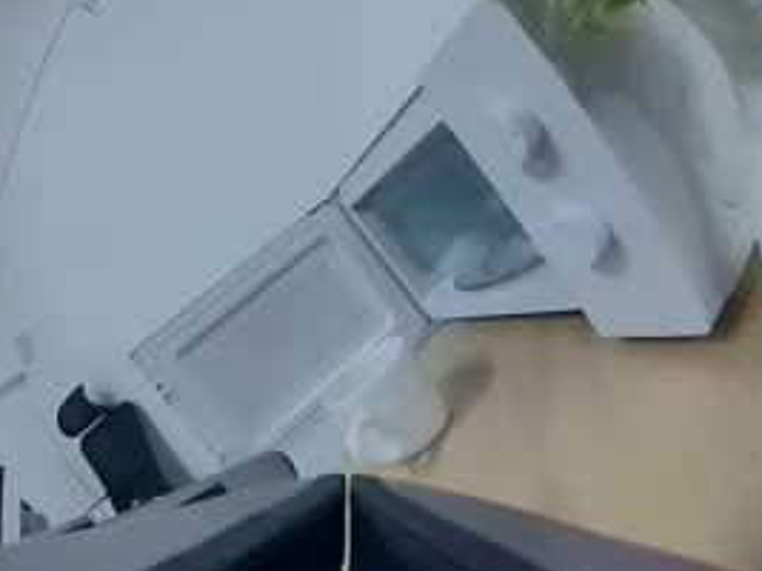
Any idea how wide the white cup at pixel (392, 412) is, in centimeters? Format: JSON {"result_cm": 8.5}
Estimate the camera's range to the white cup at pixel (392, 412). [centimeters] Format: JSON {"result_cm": 36.9}
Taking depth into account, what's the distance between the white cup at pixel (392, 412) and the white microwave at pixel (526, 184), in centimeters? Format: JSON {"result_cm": 22.2}
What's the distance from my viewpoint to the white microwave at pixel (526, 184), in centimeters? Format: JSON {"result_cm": 27.4}
